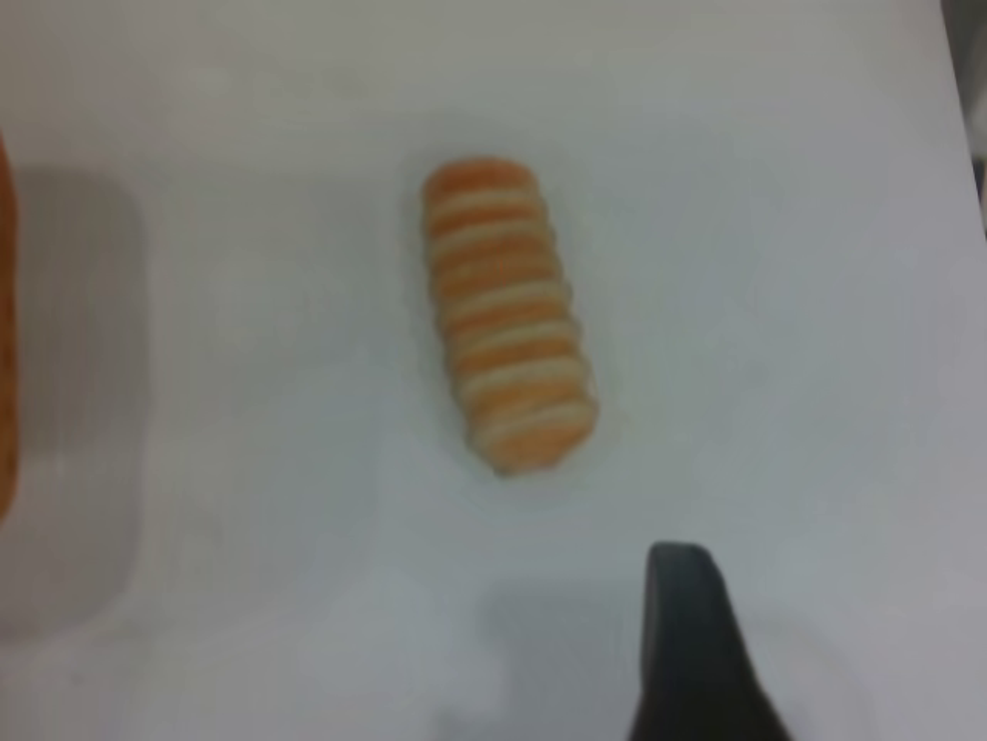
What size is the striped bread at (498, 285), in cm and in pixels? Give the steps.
Real size: about 14.8 cm
Endpoints: (467, 160), (543, 467)
Size in the image = sqrt((543 - 467)^2 + (467 - 160)^2) = 316 px
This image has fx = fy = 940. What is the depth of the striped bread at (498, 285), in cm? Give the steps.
Depth = focal length * real size / size in the image = 940 * 14.8 / 316 = 44.0 cm
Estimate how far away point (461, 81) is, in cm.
48.6
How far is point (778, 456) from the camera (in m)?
0.450
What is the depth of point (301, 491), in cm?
42.5
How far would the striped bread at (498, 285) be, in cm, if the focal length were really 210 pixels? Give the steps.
Depth = focal length * real size / size in the image = 210 * 14.8 / 316 = 9.8 cm
